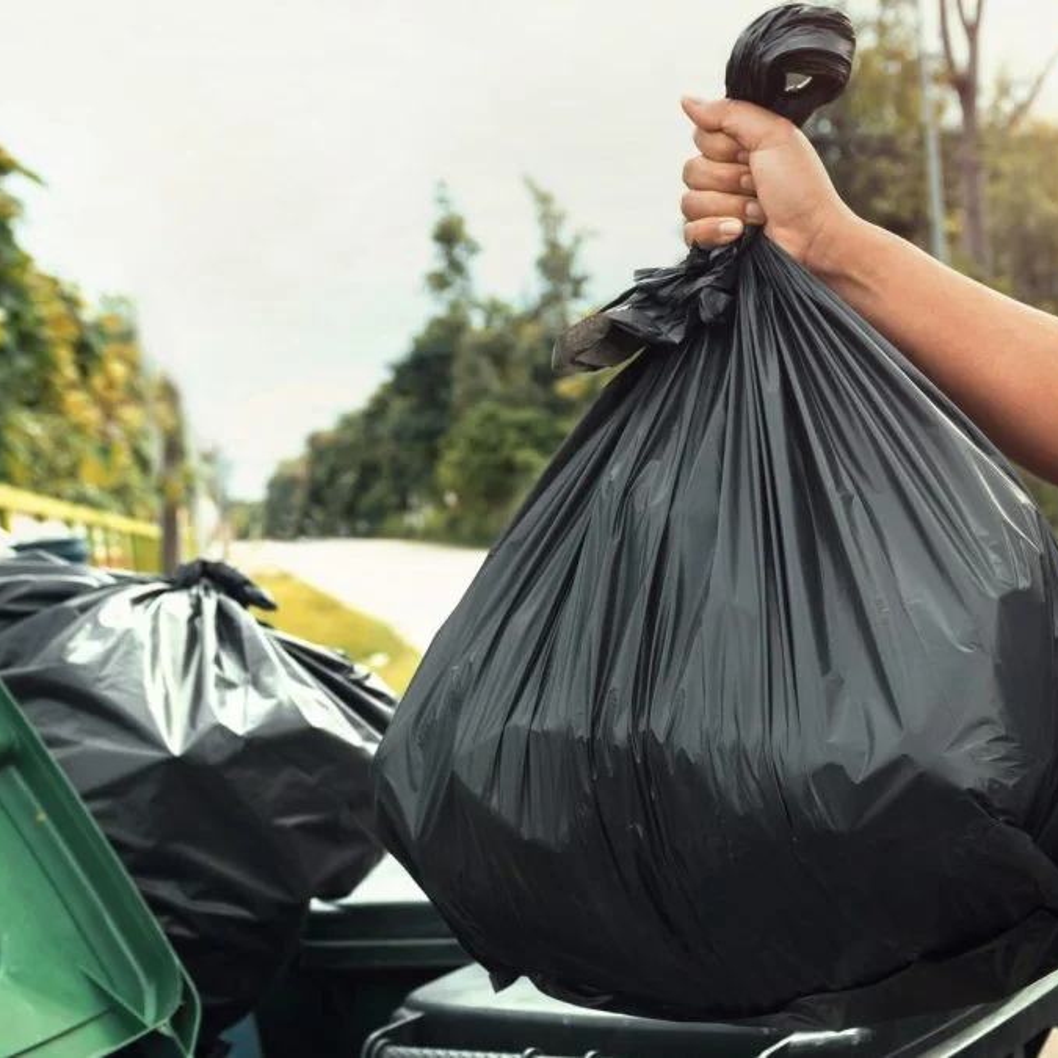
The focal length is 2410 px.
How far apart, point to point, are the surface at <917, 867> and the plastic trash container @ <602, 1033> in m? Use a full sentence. Taking depth into account, the surface at <917, 867> and the plastic trash container @ <602, 1033> are 0.4 m apart.
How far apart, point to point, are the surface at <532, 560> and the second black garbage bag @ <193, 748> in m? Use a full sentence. Taking depth into account, the surface at <532, 560> and the second black garbage bag @ <193, 748> are 0.5 m apart.
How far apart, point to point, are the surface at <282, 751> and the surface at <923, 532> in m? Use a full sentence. Taking depth into account, the surface at <282, 751> and the surface at <923, 532> are 0.7 m apart.
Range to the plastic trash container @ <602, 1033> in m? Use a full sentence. The distance from the camera to the plastic trash container @ <602, 1033> is 2.0 m.
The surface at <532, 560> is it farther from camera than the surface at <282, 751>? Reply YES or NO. NO
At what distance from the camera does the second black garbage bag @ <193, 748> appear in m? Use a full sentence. In camera coordinates, the second black garbage bag @ <193, 748> has a depth of 2.2 m.
